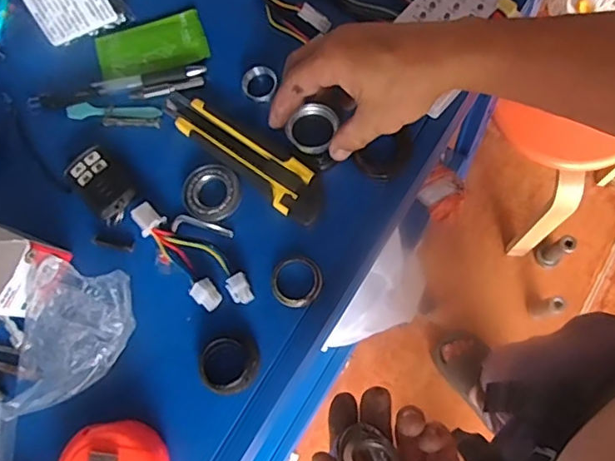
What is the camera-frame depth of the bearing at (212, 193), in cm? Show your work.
Opposite edges: (212, 163), (211, 223)
Real size parallel to the image plane ≈ 4.8 cm
Size in the image = √((212 - 211)² + (223 - 163)²) = 60 px
Focal length ≈ 560 px
Distance = focal length · real size / size in the image = 560 · 4.8 / 60 = 44.8 cm
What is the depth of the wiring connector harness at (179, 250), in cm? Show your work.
Opposite edges: (138, 203), (220, 303)
Real size parallel to the image plane ≈ 9.7 cm
Size in the image = √((220 - 138)² + (303 - 203)²) = 129 px
Distance = focal length · real size / size in the image = 560 · 9.7 / 129 = 42.1 cm
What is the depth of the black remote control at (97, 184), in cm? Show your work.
Opposite edges: (79, 153), (126, 211)
Real size parallel to the image plane ≈ 5.9 cm
Size in the image = √((126 - 79)² + (211 - 153)²) = 75 px
Distance = focal length · real size / size in the image = 560 · 5.9 / 75 = 44.1 cm
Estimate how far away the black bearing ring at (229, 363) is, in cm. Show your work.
Opposite edges: (228, 334), (228, 395)
Real size parallel to the image plane ≈ 4.4 cm
Size in the image = 395 - 334 = 61 px
Distance = focal length · real size / size in the image = 560 · 4.4 / 61 = 40.4 cm
